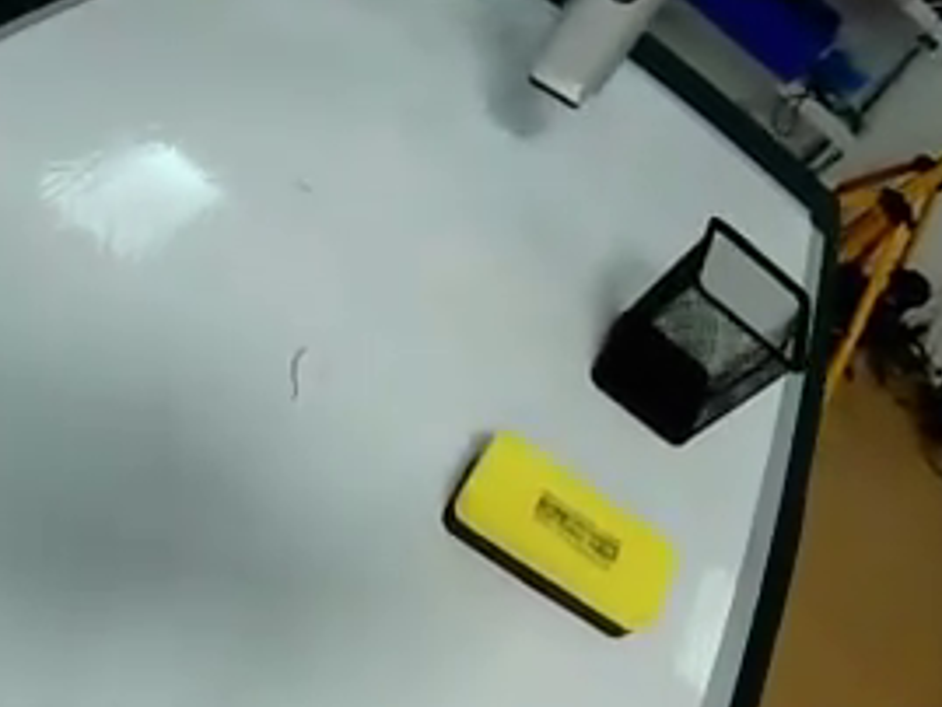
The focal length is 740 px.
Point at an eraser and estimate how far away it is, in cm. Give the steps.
Location: (565, 533)
Edge pixels: (464, 469), (663, 605)
Size in pixels = √((663 − 464)² + (605 − 469)²) = 241 px
True size ≈ 11.4 cm
Depth = focal length × true size / size in pixels = 740 × 11.4 / 241 = 35.0 cm
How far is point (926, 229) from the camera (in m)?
2.26
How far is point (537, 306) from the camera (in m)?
0.43
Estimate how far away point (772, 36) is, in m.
1.61
